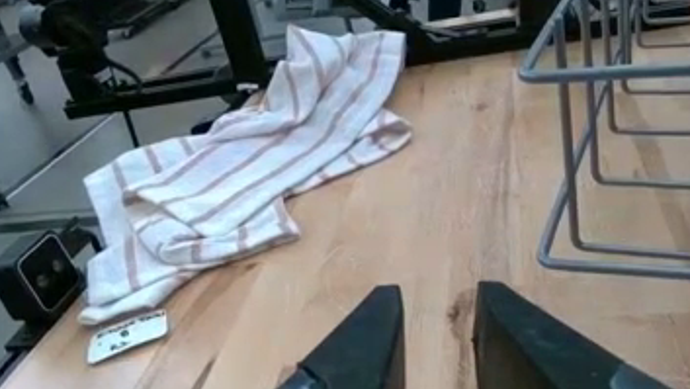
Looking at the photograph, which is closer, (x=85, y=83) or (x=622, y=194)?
(x=622, y=194)

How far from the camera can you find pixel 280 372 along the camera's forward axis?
1.146 feet

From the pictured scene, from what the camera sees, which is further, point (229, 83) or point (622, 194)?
point (229, 83)

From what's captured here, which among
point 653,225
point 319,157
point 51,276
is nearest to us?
point 653,225

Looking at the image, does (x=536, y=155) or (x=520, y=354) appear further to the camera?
(x=536, y=155)

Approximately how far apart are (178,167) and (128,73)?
0.43 metres

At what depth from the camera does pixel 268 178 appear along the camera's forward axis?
0.55 metres

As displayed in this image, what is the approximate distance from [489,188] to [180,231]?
23.3 centimetres

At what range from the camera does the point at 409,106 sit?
2.149ft

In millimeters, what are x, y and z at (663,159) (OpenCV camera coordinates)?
(232, -26, 448)

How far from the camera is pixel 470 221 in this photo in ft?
1.43

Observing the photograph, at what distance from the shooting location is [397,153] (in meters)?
0.56

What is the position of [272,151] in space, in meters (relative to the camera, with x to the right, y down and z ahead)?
(-0.065, -0.039, 0.582)

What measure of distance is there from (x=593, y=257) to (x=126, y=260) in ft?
1.07

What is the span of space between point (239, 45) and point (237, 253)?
0.42 m

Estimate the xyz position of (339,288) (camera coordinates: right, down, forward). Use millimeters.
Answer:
(-3, 60, 403)

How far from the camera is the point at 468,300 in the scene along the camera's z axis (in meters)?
0.36

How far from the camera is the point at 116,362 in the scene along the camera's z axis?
391 millimetres

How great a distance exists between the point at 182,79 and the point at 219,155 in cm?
36.9

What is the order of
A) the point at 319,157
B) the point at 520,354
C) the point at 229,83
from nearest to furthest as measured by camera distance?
the point at 520,354 < the point at 319,157 < the point at 229,83

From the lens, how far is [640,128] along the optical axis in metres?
0.49

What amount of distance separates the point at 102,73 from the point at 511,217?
0.72 meters

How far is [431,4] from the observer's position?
2907 mm
